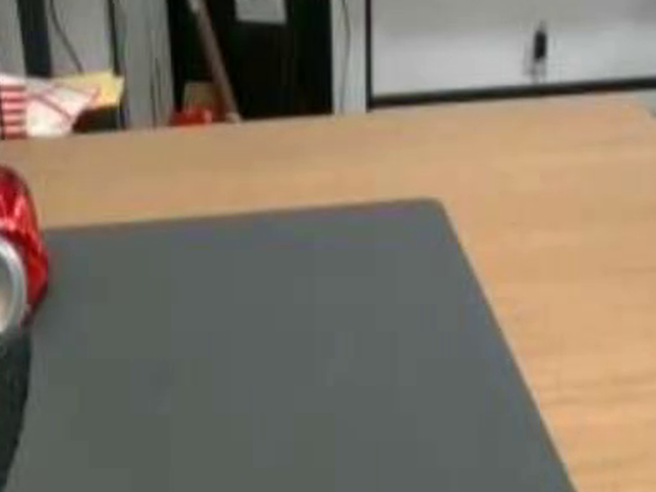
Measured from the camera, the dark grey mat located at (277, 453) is 36.9cm away.
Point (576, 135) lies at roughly 74.0cm from the camera.
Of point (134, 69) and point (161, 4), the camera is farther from point (161, 4).
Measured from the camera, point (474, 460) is 35.6cm away.
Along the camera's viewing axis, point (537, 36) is 301.3cm out.
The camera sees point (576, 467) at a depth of 35.0cm.
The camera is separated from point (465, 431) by 37.5cm.
